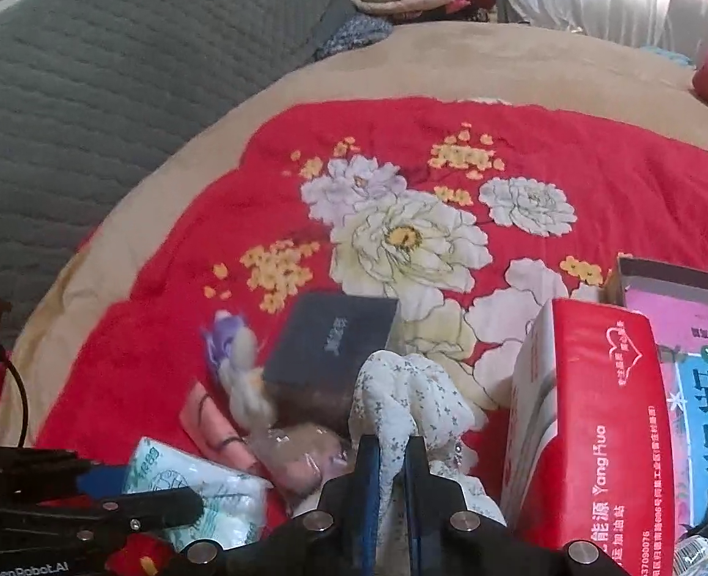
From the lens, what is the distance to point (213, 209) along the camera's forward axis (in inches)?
18.76

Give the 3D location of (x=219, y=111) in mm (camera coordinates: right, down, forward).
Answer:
(-349, -459, 854)

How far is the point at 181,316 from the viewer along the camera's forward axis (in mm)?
359

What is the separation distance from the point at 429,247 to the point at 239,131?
0.56 m

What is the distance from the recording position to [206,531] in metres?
0.15

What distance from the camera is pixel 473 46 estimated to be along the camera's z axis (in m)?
0.95

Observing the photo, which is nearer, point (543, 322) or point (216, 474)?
point (216, 474)

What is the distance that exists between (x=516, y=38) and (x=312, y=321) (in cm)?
136.1

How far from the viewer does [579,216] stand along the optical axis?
0.35 m

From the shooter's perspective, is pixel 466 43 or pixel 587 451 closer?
pixel 587 451

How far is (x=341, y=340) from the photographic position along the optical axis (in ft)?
0.76

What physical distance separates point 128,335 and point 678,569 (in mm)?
503

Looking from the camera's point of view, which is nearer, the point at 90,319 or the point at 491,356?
the point at 491,356

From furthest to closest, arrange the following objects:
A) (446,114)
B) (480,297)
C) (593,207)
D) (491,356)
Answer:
(446,114)
(593,207)
(480,297)
(491,356)

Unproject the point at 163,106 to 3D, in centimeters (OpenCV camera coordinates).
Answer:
(-43.0, -42.0, 70.1)

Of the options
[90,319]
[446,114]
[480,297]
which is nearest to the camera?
[480,297]

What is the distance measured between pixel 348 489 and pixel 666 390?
0.857 ft

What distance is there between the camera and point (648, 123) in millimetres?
507

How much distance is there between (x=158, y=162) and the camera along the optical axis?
0.70 metres

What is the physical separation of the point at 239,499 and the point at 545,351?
167 millimetres

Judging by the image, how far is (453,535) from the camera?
0.209 ft

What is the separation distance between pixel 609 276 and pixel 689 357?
102 mm

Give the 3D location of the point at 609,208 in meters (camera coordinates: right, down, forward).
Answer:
(0.284, -0.103, 0.352)
